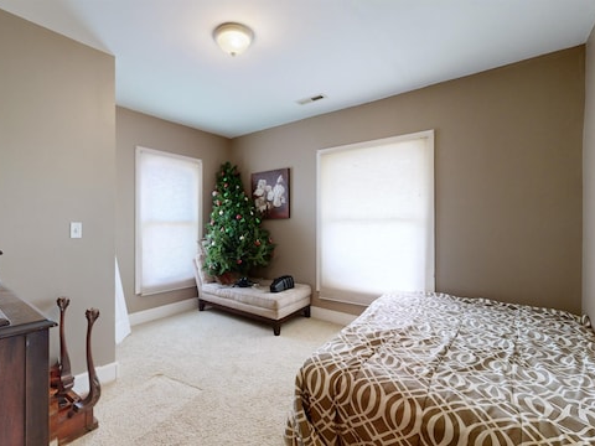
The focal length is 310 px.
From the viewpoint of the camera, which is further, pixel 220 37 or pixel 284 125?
pixel 284 125

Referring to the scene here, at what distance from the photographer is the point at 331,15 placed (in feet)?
6.65

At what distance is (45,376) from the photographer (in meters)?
0.70

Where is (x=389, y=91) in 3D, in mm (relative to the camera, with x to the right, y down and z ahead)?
(888, -1316, 3224)

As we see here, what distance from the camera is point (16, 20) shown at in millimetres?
1733

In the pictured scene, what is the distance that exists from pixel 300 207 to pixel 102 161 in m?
2.37

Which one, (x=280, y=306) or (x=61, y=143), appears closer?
(x=61, y=143)

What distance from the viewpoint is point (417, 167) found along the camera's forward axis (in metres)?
3.23

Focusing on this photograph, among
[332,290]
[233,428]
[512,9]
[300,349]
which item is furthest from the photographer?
[332,290]

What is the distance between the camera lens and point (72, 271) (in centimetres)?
201

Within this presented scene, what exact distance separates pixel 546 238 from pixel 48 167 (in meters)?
3.71

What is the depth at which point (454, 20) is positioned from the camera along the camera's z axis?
7.10 feet

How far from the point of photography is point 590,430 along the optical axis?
1.14 metres

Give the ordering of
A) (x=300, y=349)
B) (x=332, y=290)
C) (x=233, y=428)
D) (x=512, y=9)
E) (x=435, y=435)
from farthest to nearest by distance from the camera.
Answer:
(x=332, y=290), (x=300, y=349), (x=512, y=9), (x=233, y=428), (x=435, y=435)

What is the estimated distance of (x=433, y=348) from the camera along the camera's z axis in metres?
1.74

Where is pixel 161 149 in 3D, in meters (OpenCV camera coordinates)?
(-1.71, -0.92, 3.69)

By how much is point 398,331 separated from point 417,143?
201 centimetres

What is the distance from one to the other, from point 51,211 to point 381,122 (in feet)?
10.2

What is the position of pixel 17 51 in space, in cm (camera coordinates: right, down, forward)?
(-175, -108, 174)

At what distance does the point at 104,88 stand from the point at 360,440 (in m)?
2.71

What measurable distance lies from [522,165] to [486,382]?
6.76 feet

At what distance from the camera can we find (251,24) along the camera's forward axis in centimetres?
203

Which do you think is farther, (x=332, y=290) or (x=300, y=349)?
(x=332, y=290)
